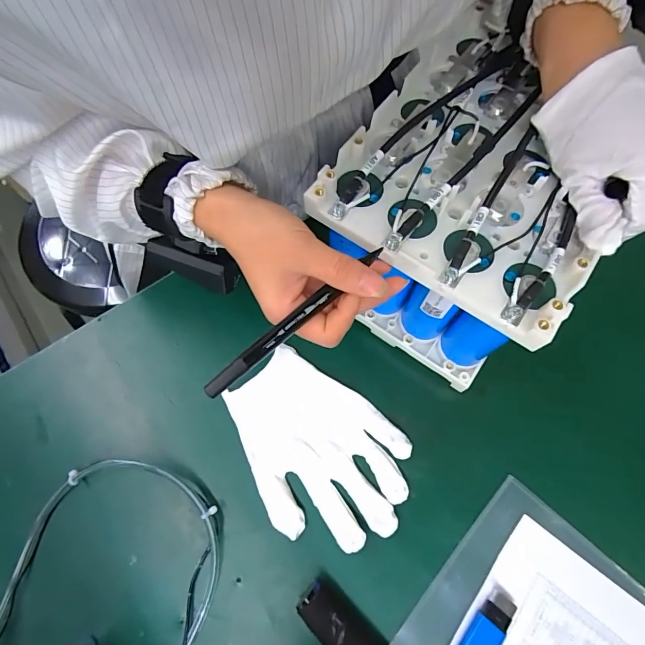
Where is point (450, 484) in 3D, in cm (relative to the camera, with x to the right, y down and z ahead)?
(10.9, 13.8, 33.1)

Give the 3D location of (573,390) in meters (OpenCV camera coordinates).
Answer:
(0.278, 0.075, 0.430)

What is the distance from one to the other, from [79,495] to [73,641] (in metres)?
0.103

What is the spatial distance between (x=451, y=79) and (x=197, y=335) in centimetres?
31.9

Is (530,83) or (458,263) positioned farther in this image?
(530,83)

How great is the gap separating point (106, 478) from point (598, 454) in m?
0.464

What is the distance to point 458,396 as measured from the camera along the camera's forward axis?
1.201ft

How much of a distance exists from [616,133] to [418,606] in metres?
0.348

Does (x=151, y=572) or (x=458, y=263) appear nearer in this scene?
(x=458, y=263)

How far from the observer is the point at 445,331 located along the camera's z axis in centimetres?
34.6

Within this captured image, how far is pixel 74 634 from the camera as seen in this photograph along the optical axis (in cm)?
29.8

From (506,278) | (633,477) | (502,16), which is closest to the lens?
(506,278)

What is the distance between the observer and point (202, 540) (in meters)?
0.317

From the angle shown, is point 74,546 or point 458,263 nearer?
point 458,263

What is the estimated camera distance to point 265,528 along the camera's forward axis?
12.80 inches

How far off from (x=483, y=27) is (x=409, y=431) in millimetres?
350

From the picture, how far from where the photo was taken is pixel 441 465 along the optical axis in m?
0.338

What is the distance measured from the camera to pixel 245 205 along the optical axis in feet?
0.752

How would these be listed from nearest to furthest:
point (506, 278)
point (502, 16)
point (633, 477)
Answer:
point (506, 278)
point (502, 16)
point (633, 477)

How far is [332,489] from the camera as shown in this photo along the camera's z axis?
32.6cm

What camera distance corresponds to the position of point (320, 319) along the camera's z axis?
0.755ft

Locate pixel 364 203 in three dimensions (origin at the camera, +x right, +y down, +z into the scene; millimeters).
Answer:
(29, -80, 262)

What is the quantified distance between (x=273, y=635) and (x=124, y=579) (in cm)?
12.7
